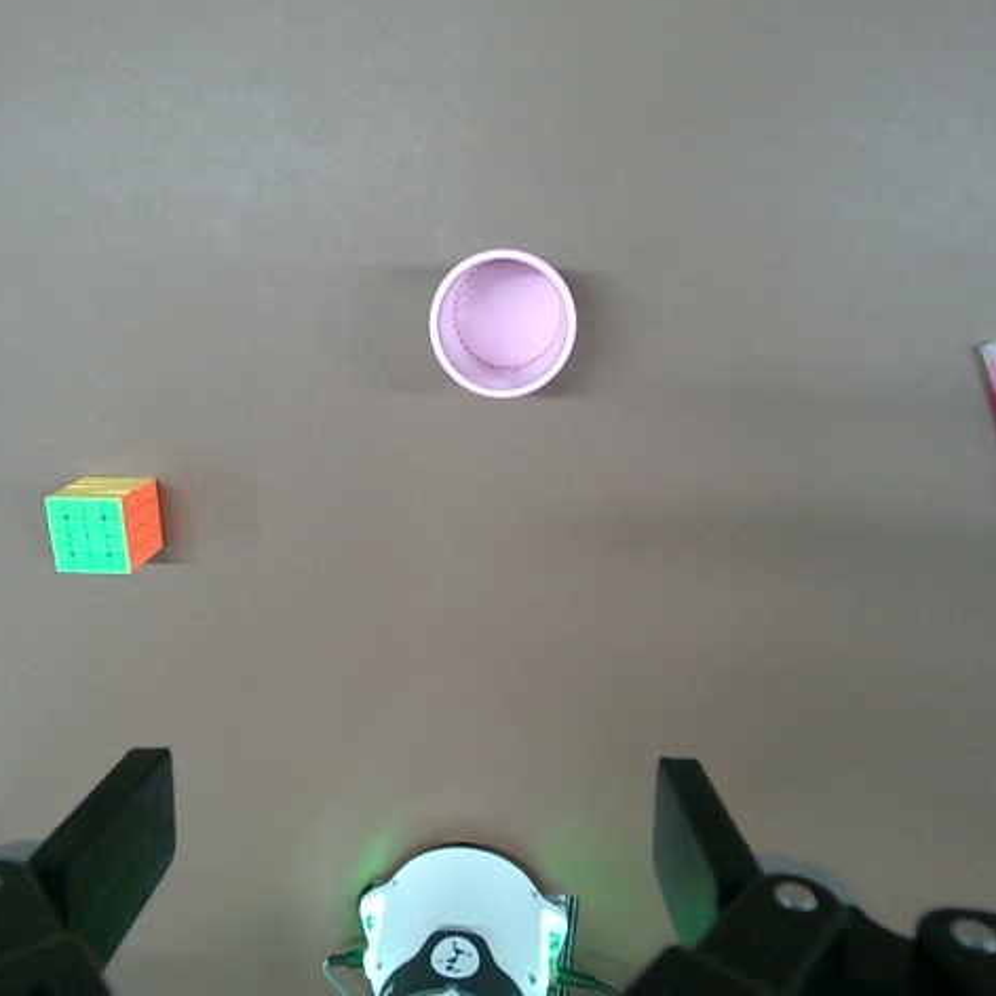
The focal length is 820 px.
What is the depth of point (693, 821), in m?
0.125
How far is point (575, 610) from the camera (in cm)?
65.2
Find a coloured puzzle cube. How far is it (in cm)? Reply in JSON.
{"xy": [106, 515], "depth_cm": 59.7}
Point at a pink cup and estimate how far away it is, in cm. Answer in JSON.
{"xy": [505, 315], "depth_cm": 58.8}
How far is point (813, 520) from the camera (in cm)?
61.9
